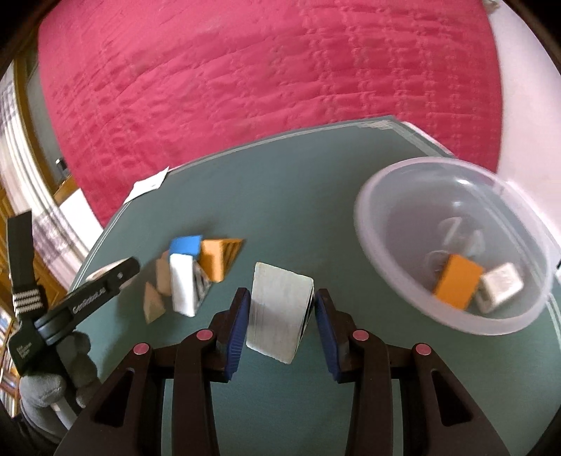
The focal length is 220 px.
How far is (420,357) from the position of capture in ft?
0.19

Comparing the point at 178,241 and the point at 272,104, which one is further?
the point at 272,104

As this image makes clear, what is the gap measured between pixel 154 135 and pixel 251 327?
2.102 ft

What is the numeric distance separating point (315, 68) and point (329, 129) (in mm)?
168

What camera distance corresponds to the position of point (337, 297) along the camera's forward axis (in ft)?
0.54

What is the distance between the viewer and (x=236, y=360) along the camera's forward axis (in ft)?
0.24

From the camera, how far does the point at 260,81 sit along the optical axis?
0.43 metres

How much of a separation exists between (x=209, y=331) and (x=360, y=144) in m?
0.39

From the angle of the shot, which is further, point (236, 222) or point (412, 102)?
point (412, 102)

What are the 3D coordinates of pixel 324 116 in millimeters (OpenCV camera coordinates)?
(110, -307, 481)

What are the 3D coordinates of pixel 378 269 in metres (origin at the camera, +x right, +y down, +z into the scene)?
(0.084, 0.028, 0.172)

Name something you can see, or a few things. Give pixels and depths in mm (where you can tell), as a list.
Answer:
- orange striped block (219, 258): 208 mm
- green table (298, 196): 281 mm
- tan wedge (153, 307): 185 mm
- blue block (186, 244): 212 mm
- tall white block (182, 286): 188 mm
- clear plastic bowl (393, 267)

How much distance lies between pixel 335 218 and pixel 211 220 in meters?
0.17

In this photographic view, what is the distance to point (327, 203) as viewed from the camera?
0.26 metres

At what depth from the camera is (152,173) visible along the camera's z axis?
584 mm

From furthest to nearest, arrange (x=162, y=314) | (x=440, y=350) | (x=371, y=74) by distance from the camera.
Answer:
1. (x=371, y=74)
2. (x=162, y=314)
3. (x=440, y=350)

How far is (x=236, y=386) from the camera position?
13.0 cm

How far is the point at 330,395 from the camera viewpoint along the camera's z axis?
0.11m
